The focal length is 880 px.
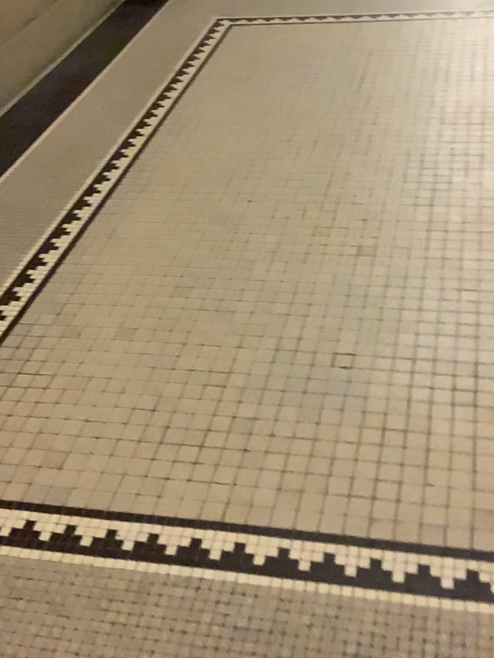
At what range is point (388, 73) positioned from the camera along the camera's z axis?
3.23 m

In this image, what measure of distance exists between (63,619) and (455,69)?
2.46 metres

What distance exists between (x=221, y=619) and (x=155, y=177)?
1.60 metres

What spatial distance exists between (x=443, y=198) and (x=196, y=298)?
78 centimetres

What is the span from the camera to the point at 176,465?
1774mm

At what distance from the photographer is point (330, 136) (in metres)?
2.86

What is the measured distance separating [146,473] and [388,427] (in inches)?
19.1

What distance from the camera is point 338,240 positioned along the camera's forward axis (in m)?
2.34

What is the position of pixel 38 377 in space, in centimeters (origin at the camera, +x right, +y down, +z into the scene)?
(-47, 11, 203)

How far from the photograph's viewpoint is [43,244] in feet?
8.22

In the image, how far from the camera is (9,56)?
3.27m

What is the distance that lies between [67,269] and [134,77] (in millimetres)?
1382

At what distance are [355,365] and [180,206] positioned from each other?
0.88 m

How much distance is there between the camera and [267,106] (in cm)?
309

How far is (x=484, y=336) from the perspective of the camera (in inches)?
77.6

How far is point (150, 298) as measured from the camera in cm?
223

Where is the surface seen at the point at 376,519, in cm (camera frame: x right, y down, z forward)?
(23, 34, 161)

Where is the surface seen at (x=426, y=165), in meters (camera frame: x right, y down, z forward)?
(0.54, -0.50, 2.63)
